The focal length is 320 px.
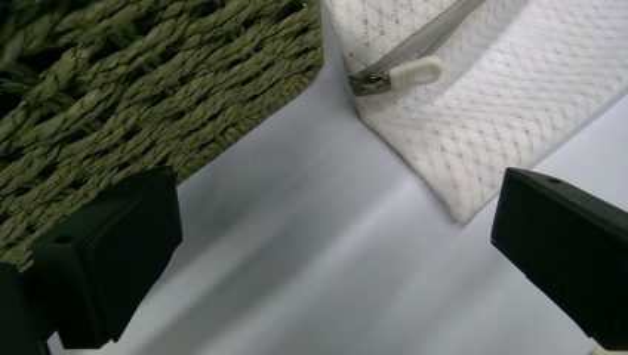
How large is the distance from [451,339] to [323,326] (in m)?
0.05

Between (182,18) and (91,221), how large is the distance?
0.178 feet

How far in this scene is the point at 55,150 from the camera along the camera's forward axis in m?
0.09

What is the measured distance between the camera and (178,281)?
128mm

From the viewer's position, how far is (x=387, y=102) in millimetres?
145

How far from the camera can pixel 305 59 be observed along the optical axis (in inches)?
5.11

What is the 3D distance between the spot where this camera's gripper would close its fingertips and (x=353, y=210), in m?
0.03

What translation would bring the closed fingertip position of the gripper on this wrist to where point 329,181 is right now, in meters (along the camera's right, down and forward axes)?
(-0.003, -0.001, 0.026)

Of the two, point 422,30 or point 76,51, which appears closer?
point 76,51

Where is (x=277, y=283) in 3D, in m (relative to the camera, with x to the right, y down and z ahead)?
(-0.014, 0.042, 0.127)

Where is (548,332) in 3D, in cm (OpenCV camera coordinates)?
(8.8, 5.8, 12.0)

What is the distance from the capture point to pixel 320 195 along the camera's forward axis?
5.36 inches

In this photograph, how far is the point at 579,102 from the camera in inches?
5.70

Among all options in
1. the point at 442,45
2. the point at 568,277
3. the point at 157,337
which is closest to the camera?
the point at 568,277

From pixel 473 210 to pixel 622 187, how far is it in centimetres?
6.5

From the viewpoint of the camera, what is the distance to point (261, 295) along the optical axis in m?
0.13

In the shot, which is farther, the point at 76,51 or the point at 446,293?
the point at 446,293

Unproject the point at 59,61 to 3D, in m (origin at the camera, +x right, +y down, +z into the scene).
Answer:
(-0.058, -0.027, 0.073)

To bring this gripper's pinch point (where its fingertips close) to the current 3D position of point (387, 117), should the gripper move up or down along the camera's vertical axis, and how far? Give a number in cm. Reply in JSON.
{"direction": "up", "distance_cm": 2.9}

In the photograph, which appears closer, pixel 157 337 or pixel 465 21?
pixel 157 337

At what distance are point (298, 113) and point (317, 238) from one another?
5.7 cm

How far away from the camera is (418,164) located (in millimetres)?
137

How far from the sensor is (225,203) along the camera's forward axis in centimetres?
13.6

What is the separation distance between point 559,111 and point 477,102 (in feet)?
0.12

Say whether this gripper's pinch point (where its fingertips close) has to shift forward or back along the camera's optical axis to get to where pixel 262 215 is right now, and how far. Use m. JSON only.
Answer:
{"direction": "forward", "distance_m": 0.023}

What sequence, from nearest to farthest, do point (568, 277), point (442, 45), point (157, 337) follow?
point (568, 277), point (157, 337), point (442, 45)

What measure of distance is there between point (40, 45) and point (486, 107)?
156 mm
